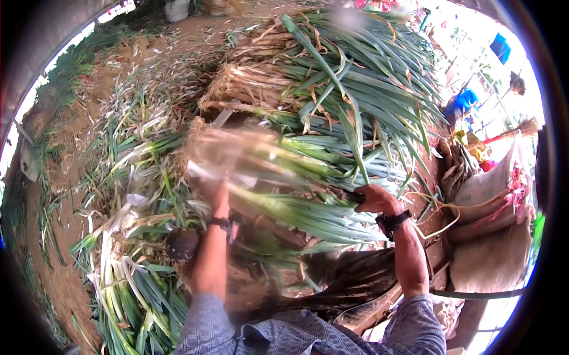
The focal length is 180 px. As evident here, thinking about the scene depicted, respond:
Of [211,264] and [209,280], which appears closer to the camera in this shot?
[209,280]

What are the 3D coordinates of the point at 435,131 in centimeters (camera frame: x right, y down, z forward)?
(141.6, -34.4, 107.4)

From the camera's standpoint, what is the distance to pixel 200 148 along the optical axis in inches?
25.23

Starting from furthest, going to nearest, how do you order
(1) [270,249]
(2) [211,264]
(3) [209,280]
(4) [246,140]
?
1. (1) [270,249]
2. (4) [246,140]
3. (2) [211,264]
4. (3) [209,280]

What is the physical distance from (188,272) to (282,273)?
0.500 m

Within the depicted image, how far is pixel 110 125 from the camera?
37.23 inches

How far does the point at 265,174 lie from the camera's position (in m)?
0.622

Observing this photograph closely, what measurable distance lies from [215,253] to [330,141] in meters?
0.502

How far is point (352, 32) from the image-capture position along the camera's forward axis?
1.485 feet

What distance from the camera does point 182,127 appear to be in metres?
0.967

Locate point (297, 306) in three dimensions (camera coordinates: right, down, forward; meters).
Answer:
(0.069, 0.383, 0.403)

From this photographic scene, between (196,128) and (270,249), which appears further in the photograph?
(270,249)

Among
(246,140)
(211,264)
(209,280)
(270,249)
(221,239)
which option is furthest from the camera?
(270,249)

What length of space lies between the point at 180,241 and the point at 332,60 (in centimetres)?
76.1

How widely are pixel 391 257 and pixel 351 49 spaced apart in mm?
670

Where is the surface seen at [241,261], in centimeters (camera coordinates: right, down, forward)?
(-13.2, 38.0, 68.8)

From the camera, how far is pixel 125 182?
86.7 centimetres

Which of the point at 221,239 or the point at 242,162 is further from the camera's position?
the point at 242,162

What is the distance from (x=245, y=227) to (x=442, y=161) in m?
1.496

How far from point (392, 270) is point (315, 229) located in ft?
0.873

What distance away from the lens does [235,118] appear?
1156mm

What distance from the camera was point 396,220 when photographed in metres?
0.353

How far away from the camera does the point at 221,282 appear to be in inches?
13.41
